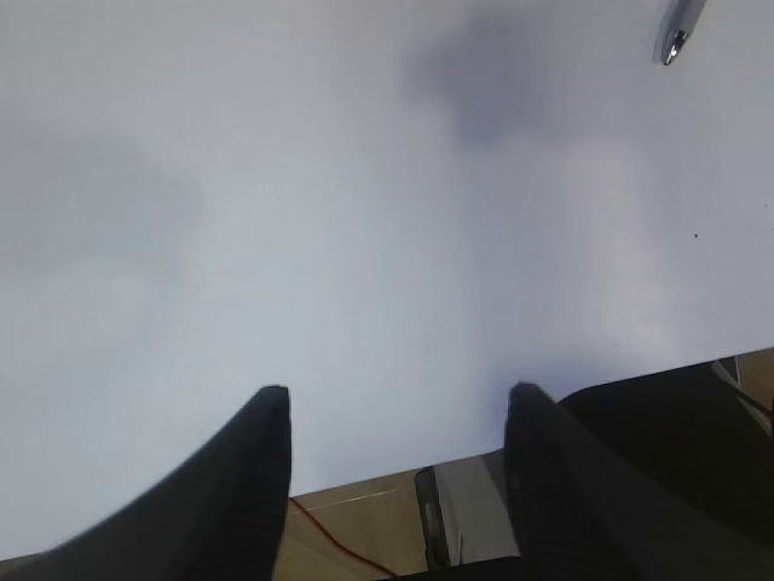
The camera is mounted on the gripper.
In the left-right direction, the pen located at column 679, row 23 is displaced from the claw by 5.7 in right.
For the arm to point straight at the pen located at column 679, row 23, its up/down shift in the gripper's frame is 3.2 in up.
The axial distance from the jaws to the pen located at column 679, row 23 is 9.0 in.
